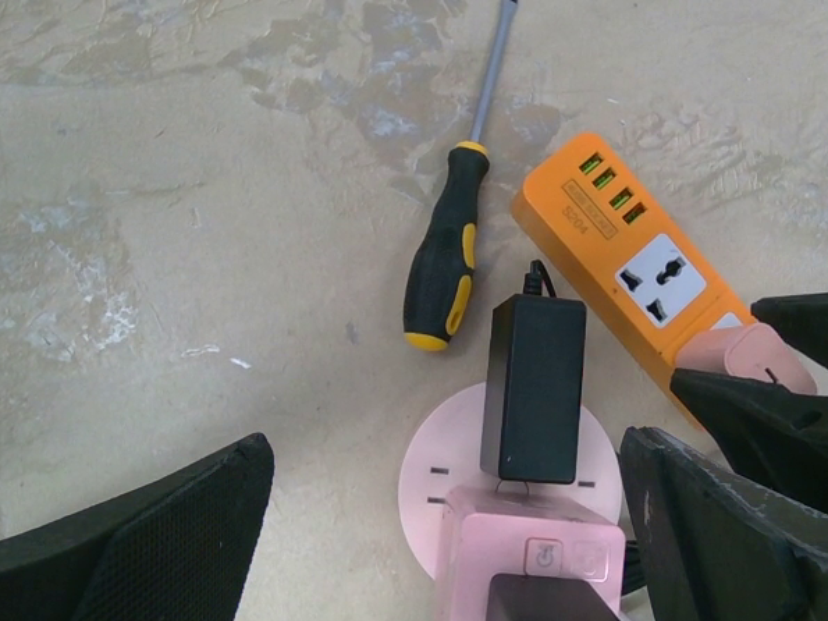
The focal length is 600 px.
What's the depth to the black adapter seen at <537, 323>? roughly 22.6 cm
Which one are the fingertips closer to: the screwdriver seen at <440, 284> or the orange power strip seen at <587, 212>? the screwdriver
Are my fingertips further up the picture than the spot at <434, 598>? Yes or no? yes
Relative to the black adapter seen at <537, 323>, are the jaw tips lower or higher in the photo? lower
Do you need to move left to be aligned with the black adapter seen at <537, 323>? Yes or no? no
